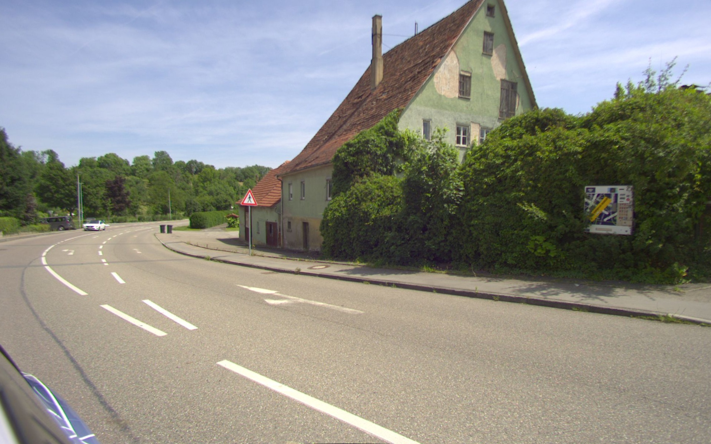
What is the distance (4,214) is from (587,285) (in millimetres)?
47226

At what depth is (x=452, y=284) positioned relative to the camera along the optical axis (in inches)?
336

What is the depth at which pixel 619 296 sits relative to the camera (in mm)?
6520

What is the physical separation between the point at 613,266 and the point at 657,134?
2.76m

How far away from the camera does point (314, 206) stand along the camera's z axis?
2060cm

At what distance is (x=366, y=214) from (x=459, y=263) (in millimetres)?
4006

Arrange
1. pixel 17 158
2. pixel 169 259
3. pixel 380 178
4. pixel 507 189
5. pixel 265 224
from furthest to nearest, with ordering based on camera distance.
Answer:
pixel 17 158
pixel 265 224
pixel 169 259
pixel 380 178
pixel 507 189

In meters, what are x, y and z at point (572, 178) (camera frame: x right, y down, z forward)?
(5.14, -0.95, 8.53)

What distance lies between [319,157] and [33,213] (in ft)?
135

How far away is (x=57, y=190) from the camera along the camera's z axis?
260ft

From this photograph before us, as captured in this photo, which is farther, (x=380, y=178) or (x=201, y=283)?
(x=380, y=178)

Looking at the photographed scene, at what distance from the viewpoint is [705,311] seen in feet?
18.0

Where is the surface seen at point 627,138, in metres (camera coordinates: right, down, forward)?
(5.93, -1.70, 7.91)

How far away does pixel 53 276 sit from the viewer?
11.6 metres

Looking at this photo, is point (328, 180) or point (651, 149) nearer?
point (651, 149)

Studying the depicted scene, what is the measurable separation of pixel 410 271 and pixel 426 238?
1049 millimetres

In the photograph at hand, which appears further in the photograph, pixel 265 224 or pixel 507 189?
pixel 265 224

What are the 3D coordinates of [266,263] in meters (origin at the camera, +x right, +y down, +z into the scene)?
(-3.25, 1.64, 14.37)

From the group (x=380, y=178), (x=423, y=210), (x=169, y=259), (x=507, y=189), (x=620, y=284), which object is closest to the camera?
(x=620, y=284)

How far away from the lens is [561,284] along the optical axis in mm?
7744

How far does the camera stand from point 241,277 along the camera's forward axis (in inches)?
457

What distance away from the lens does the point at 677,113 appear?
26.4 ft

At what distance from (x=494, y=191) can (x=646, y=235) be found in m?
3.44
